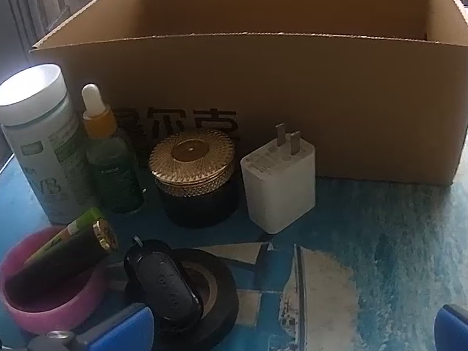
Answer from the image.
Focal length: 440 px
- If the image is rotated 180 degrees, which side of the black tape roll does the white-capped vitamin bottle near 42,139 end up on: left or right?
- right
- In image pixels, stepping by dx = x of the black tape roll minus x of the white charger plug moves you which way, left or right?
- left
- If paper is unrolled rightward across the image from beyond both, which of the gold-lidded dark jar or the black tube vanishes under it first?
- the black tube
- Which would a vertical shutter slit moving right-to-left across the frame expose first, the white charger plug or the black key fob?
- the white charger plug
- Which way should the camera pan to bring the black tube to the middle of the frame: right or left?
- left
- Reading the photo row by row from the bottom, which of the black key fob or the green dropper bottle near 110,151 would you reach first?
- the black key fob
